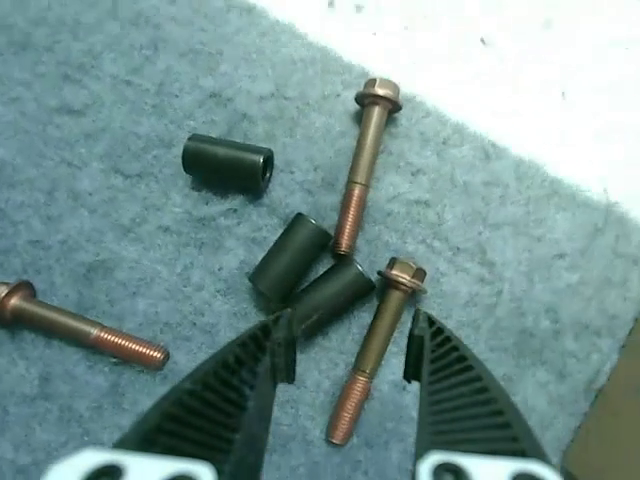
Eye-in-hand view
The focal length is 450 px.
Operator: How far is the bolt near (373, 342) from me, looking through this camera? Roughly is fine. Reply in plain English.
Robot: The distance between the lens and the bolt near (373, 342) is 17cm.
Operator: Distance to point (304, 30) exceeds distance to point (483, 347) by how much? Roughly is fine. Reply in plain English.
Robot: Relative to the camera, point (304, 30) is deeper than point (483, 347) by 3cm.
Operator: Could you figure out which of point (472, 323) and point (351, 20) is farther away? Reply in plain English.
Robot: Of point (472, 323) and point (351, 20), the more distant from the viewpoint is point (351, 20).
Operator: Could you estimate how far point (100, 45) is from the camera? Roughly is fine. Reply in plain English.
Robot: Point (100, 45) sits 22cm from the camera.
